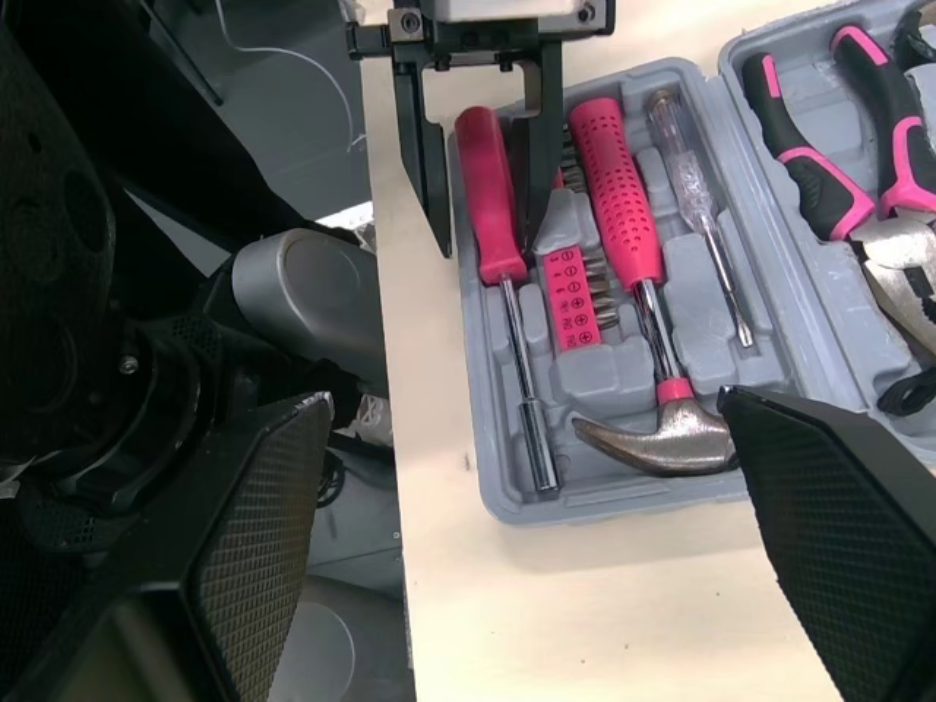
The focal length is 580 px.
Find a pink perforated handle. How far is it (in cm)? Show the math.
Pixel: (483, 154)
Opposite edges: (466, 199), (512, 191)
Size in the image = sqrt((512 - 466)**2 + (199 - 191)**2) = 47 px
Real size ~ 2.0 cm
Depth = focal length * real size / size in the image = 580 * 2.0 / 47 = 24.7 cm
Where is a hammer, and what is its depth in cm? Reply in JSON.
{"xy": [691, 442], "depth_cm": 19.3}
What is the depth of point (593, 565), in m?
0.20
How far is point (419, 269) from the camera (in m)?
0.27
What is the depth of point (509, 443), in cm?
21.3
